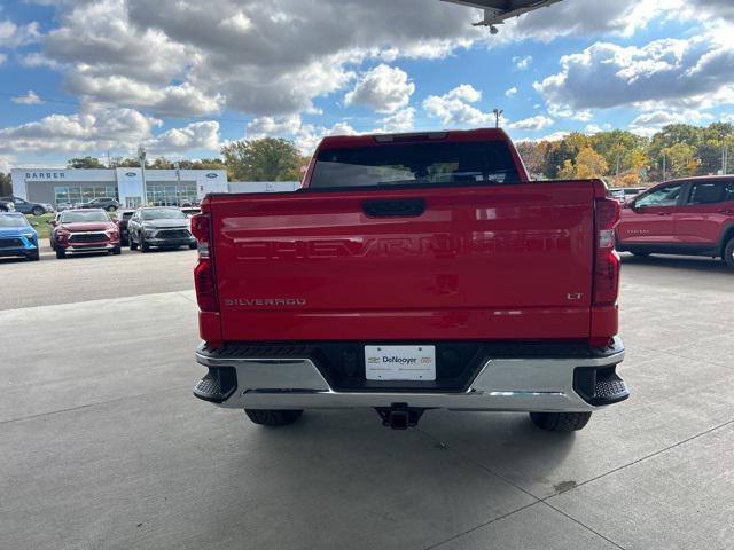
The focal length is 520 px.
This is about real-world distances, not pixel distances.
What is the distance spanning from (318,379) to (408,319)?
572mm

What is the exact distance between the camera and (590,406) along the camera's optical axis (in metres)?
2.60

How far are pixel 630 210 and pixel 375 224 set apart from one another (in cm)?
1133

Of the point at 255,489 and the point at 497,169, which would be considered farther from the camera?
the point at 497,169

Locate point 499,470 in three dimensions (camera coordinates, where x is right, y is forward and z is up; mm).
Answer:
(789, 3119, -1164)

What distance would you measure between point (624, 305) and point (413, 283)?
5.97 metres

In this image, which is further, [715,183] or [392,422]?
[715,183]

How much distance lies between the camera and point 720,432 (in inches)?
137

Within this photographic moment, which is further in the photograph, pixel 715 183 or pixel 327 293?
pixel 715 183

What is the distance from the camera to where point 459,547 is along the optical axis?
8.00ft

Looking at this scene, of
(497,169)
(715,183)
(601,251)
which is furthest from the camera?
(715,183)

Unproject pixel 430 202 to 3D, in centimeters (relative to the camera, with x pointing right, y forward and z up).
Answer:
(31, 258, 36)

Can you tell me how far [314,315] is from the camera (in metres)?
2.75

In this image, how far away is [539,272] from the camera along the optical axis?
2549 mm

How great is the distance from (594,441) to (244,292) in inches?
96.2

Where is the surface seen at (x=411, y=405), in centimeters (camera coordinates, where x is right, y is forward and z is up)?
(23, 270, -67)

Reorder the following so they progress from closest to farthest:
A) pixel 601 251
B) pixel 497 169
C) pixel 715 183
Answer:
pixel 601 251
pixel 497 169
pixel 715 183

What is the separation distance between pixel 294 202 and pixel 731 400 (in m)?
3.69

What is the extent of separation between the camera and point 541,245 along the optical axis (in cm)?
253

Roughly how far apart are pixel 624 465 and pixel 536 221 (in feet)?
5.49

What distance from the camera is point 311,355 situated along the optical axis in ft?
8.99

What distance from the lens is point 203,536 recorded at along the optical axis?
8.43ft

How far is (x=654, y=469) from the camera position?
3057mm
